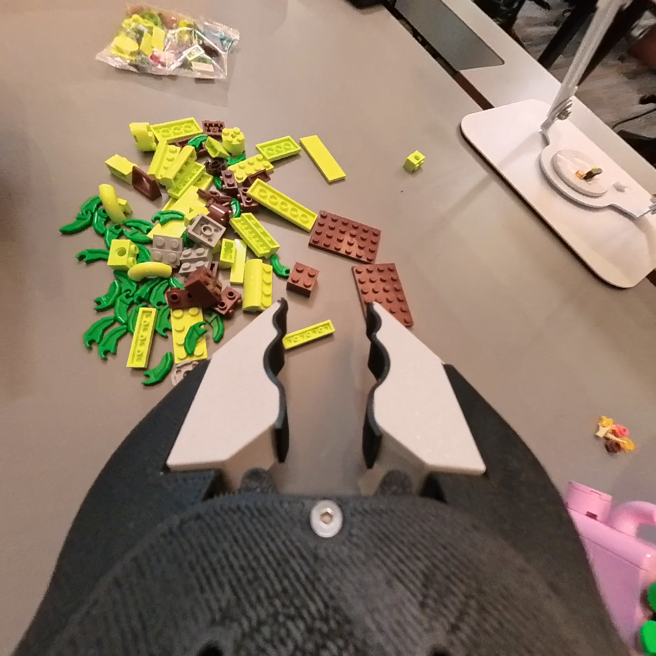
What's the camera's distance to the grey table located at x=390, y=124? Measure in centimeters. 26 cm
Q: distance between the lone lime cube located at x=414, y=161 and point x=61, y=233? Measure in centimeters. 26 cm
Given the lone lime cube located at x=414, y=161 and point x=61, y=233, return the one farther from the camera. the lone lime cube located at x=414, y=161
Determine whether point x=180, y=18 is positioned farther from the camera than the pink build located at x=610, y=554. yes
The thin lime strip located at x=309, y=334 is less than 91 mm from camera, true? no
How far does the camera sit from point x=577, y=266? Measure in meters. 0.24 m
